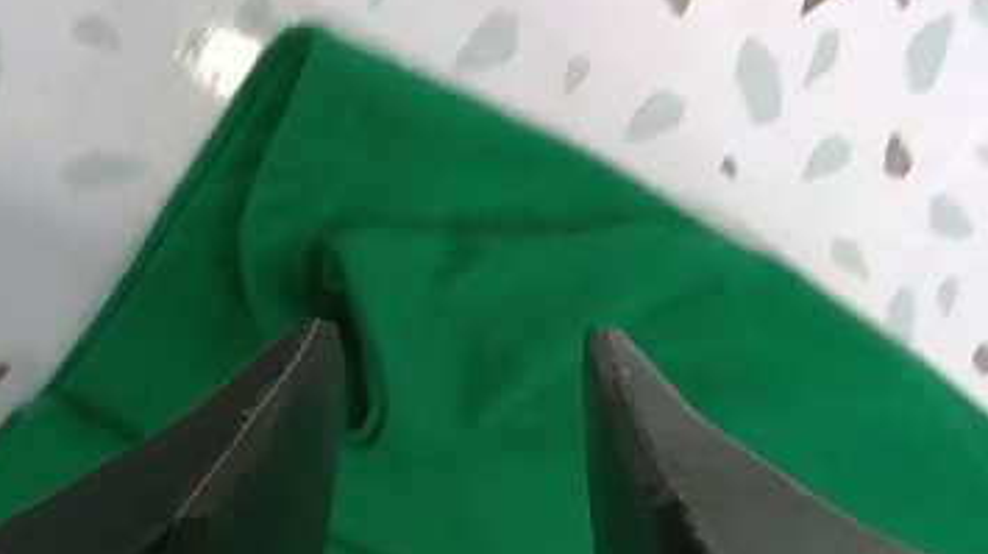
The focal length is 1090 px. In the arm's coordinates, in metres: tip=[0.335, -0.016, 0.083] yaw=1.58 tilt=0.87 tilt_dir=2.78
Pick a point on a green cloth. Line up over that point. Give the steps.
Green cloth: at (354, 196)
Where the gripper would land: (335, 280)
Gap right in the image ≈ 0.005 m
Gap up in the image ≈ 0.016 m
Image right, in the arm's axes = (cos(yaw), sin(yaw)) = (cos(1.58), sin(1.58)) = (-0.009, 1.000)
Image up, in the arm's axes = (-sin(yaw), cos(yaw)) = (-1.000, -0.009)
Move = gap right × image right + gap up × image up = 0.005 × (-0.009, 1.000) + 0.016 × (-1.000, -0.009) = (-0.016, 0.005) m
Goal = tip + move = (0.335, -0.016) + (-0.016, 0.005) = (0.319, -0.011) m
Length of the move = √((-0.016)² + 0.005²) = 0.017 m
Lined up to begin with (within 0.02 m)? 0.017 < 0.02, so yes
